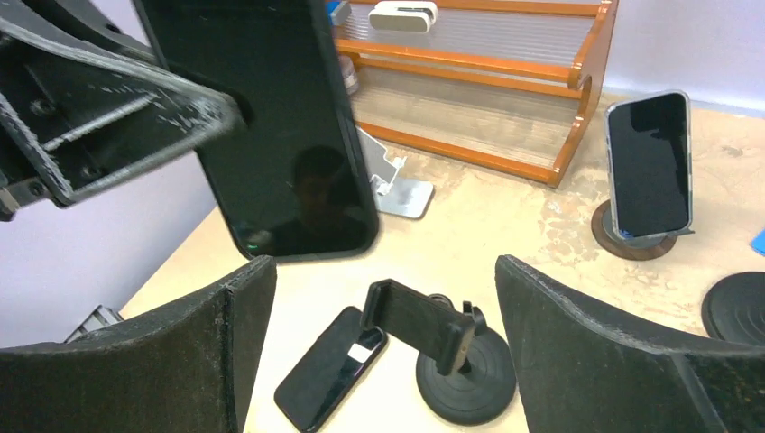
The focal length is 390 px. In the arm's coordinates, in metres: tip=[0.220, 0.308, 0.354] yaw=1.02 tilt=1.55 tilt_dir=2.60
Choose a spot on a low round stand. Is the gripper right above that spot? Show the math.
Low round stand: at (468, 396)
Where the gripper would land: (440, 362)
Error right in the picture ≈ -0.004 m
Error up in the picture ≈ 0.027 m (as if seen from straight overhead; perspective puts the point's pixel below the landing spot)
Picture right, in the arm's axes = (cos(yaw), sin(yaw)) = (cos(1.02), sin(1.02)) = (0.523, 0.852)
Picture up, in the arm's axes = (-sin(yaw), cos(yaw)) = (-0.852, 0.523)
Move = error right × picture right + error up × picture up = -0.004 × (0.523, 0.852) + 0.027 × (-0.852, 0.523) = (-0.025, 0.011) m
Goal = tip + move = (0.220, 0.308) + (-0.025, 0.011) = (0.195, 0.319) m
Length of the move = √((-0.025)² + 0.011²) = 0.027 m
Lined up (within 0.02 m)? 0.027 ≥ 0.02, so no
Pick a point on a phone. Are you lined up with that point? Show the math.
Phone: at (344, 352)
Where the gripper would land: (440, 362)
Error right in the picture ≈ -0.150 m
Error up in the picture ≈ 0.087 m
Picture right, in the arm's axes = (cos(yaw), sin(yaw)) = (cos(1.02), sin(1.02)) = (0.523, 0.852)
Picture up, in the arm's axes = (-sin(yaw), cos(yaw)) = (-0.852, 0.523)
Move = error right × picture right + error up × picture up = -0.150 × (0.523, 0.852) + 0.087 × (-0.852, 0.523) = (-0.153, -0.082) m
Goal = tip + move = (0.220, 0.308) + (-0.153, -0.082) = (0.067, 0.226) m
Length of the move = √((-0.153)² + (-0.082)²) = 0.174 m
Lined up (within 0.02 m)? 0.174 ≥ 0.02, so no
